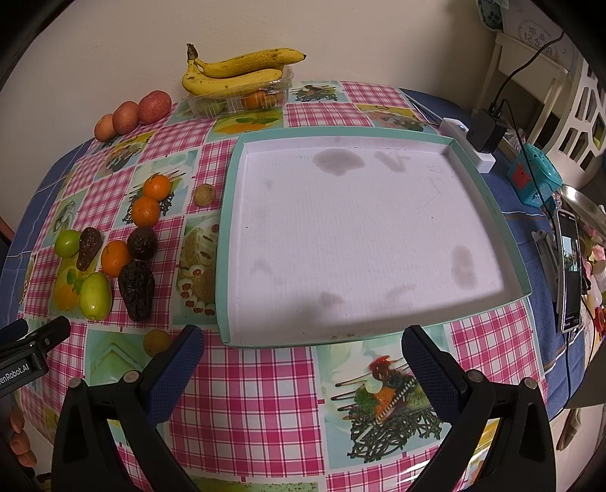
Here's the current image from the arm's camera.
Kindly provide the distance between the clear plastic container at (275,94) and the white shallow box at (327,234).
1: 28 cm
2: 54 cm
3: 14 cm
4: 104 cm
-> 1
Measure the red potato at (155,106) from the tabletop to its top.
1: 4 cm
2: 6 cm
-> 2
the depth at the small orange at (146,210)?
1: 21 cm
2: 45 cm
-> 1
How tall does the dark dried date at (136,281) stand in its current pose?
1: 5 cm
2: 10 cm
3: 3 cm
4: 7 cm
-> 3
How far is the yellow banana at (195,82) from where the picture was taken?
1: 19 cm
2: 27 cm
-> 2
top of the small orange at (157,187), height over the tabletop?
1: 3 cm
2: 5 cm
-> 1
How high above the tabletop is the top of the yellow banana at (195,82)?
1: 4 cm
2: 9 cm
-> 2
